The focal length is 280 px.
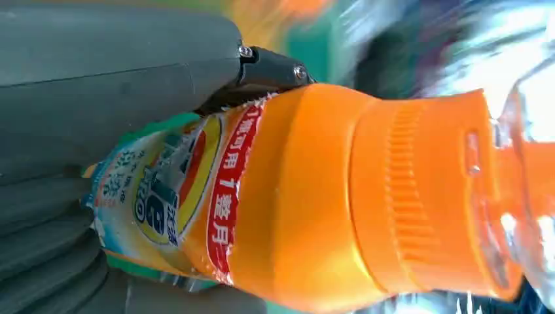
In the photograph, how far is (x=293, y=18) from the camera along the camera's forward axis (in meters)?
0.523

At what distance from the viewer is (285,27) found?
0.502 meters
